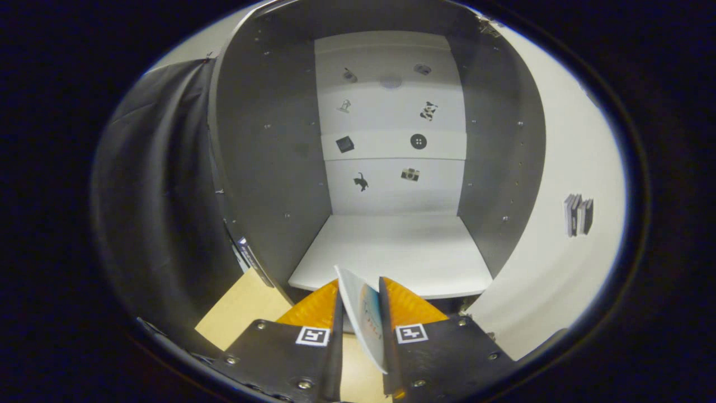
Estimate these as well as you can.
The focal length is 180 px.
[request] Depth reading at the bare white bottom shelf near 391,252? Measure in centimeters.
[reply] approx. 32.3 centimetres
[request] The cabinet near 391,168 closer than point 441,240?
[reply] no
[request] Depth reading at point 332,150? Measure in centimeters.
[reply] approx. 42.4 centimetres
[request] how far apart the bare white bottom shelf near 391,252 and the cabinet near 391,168
Measure in centimeters.
[reply] approx. 22.8 centimetres
